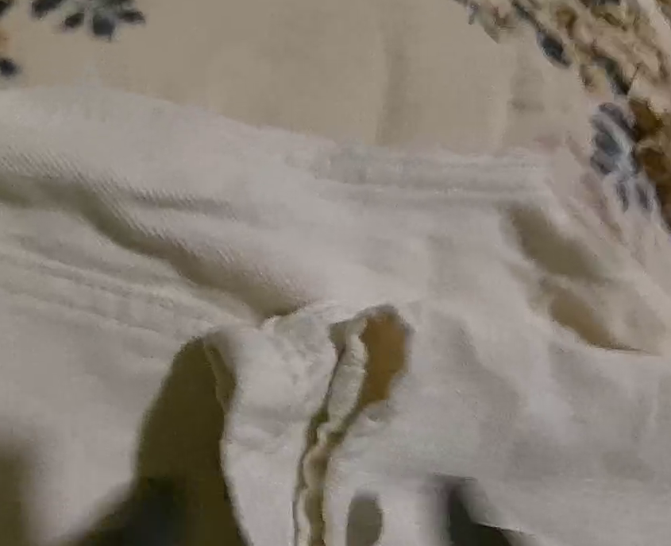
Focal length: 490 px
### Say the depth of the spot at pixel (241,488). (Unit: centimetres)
11.3 centimetres

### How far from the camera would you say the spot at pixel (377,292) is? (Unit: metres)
0.153 metres

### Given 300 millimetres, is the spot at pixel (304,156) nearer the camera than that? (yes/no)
yes

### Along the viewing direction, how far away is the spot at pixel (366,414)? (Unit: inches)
5.3 inches

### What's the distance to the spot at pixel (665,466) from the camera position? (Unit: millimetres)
177 millimetres

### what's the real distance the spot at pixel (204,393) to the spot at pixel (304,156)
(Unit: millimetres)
82 millimetres

